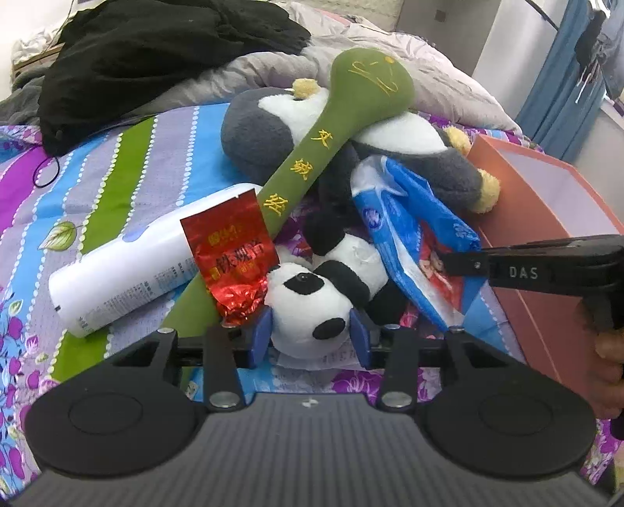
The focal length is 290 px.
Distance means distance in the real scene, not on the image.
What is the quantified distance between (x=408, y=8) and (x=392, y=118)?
6.200 ft

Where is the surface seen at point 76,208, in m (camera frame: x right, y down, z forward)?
(-0.264, -0.042, 0.246)

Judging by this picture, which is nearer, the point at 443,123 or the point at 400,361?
the point at 400,361

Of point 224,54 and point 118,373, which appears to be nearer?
point 118,373

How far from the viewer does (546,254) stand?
0.11m

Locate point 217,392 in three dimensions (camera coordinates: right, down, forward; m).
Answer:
(-0.023, 0.036, 0.062)

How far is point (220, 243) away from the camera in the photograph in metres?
0.18

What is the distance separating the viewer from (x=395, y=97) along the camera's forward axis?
0.27 m

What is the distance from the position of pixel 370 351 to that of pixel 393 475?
66 millimetres

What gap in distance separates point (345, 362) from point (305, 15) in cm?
96.6

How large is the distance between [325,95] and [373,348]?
25.7cm

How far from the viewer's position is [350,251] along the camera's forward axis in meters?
0.20

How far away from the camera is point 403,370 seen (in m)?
0.07

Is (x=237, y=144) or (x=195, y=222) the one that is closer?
(x=195, y=222)

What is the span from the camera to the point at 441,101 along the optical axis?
21.14 inches

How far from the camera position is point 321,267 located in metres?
0.19

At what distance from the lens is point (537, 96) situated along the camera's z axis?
1.58 metres

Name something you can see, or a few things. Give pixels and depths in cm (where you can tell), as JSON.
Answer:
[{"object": "long green plush mallet", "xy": [312, 156], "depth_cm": 23.1}, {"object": "black garment", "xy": [156, 51], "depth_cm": 30.3}, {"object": "small panda plush", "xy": [312, 296], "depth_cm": 15.0}, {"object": "pink open box", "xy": [546, 203]}, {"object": "bag", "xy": [410, 218], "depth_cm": 22.2}, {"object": "white bottle", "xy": [117, 281], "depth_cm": 17.9}]
